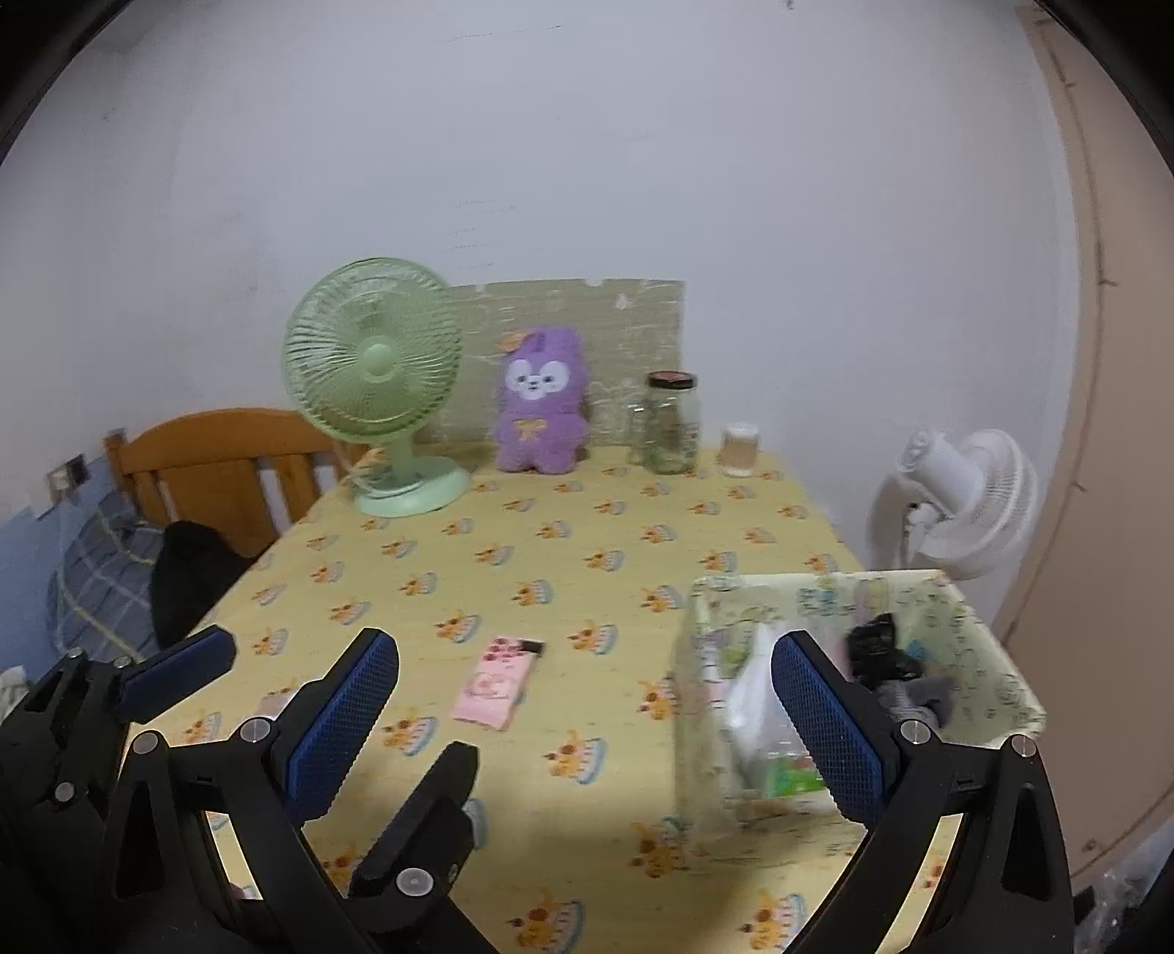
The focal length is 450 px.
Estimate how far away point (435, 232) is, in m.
0.605
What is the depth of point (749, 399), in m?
0.717
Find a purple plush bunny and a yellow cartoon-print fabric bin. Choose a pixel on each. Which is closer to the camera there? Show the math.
Purple plush bunny: at (540, 432), depth ≈ 63.6 cm
Yellow cartoon-print fabric bin: at (727, 839), depth ≈ 13.8 cm
Compare the depths: 13.8 < 63.6
Closer: yellow cartoon-print fabric bin
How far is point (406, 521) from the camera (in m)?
0.545
